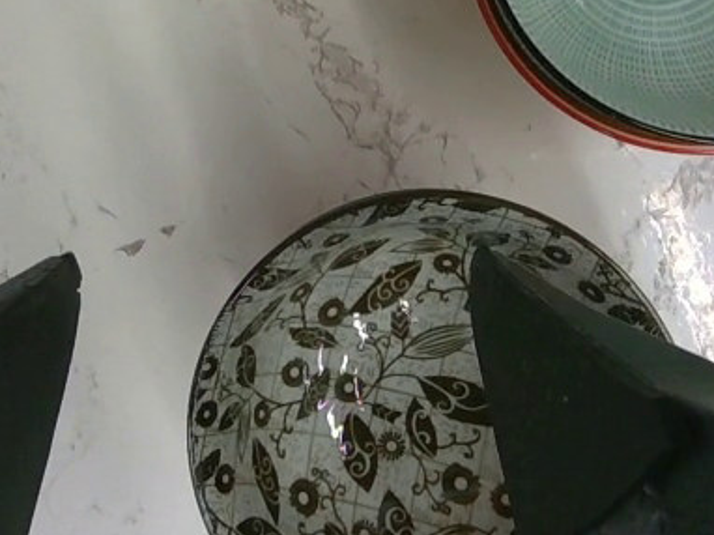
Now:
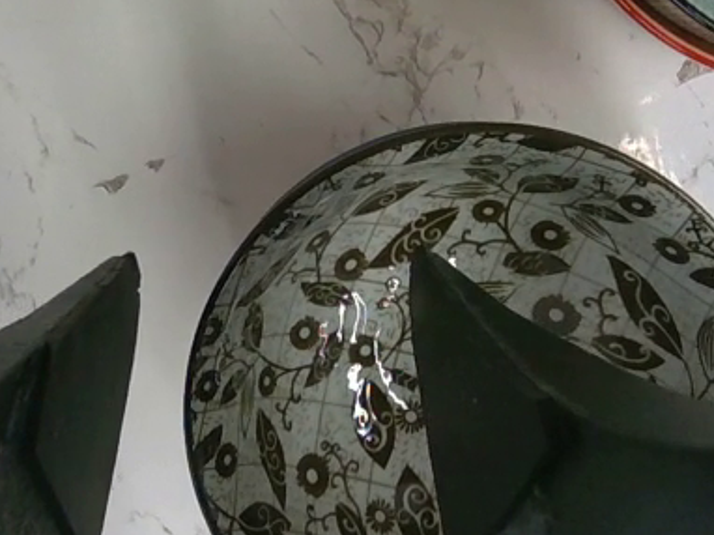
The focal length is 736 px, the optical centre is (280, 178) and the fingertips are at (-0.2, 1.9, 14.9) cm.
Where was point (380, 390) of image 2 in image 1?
[363, 422]
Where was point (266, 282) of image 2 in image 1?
[256, 327]
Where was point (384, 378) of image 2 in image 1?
[365, 412]
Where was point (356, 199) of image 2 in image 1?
[329, 255]
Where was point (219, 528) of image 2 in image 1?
out of view
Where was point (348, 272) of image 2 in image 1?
[330, 318]
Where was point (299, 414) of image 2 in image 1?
[292, 443]
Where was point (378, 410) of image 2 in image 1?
[362, 440]
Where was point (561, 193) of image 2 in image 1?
[501, 246]
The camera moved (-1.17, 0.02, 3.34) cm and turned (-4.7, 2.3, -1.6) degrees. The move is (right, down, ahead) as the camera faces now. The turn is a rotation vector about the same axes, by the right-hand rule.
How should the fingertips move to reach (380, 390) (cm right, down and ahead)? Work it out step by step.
Same point in image 1: (363, 422)
Lens distortion: small
With the camera's turn undone = (363, 422) rotated by (4.7, -2.3, 1.6) degrees = (326, 358)
Parallax in x = 326 − 380 = -54 px
Pixels from centre = 326 − 280 = 46 px
Depth = (focal length × move right − pixels from centre × move ahead) / parallax = (736 × (-1.17) − 46 × 3.34) / (-54) = (-861.12 − 153.64) / (-54) = -1014.76 / (-54) = 18.8 cm
Right of the camera = (x − centre x) × depth / focal length = (380 − 280) × 18.8 / 736 = 2.6 cm
Down from the camera = (y − centre y) × depth / focal length = (390 − 178) × 18.8 / 736 = 5.4 cm
Offset = (right, down, depth) − fingertips = (2.6, 5.4, 18.8) − (-0.2, 1.9, 14.9) = (2.8, 3.5, 3.9) cm
If I closed now, would that point be between the fingertips? no
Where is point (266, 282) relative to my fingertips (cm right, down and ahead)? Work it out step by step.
Same point in image 1: (256, 327)
Lens distortion: small
With the camera's turn undone = (256, 327) rotated by (4.7, -2.3, 1.6) degrees = (224, 264)
Parallax in x = 224 − 266 = -42 px
Pixels from centre = 224 − 280 = -56 px
Depth = (focal length × move right − pixels from centre × move ahead) / parallax = (736 × (-1.17) − (-56) × 3.34) / (-42) = (-861.12 − (-187.04)) / (-42) = -674.08 / (-42) = 16.0 cm
Right of the camera = (x − centre x) × depth / focal length = (266 − 280) × 16.0 / 736 = -0.3 cm
Down from the camera = (y − centre y) × depth / focal length = (282 − 178) × 16.0 / 736 = 2.3 cm
Offset = (right, down, depth) − fingertips = (-0.3, 2.3, 16.0) − (-0.2, 1.9, 14.9) = (-0.1, 0.4, 1.1) cm
If I closed now, would that point be between the fingertips? maybe
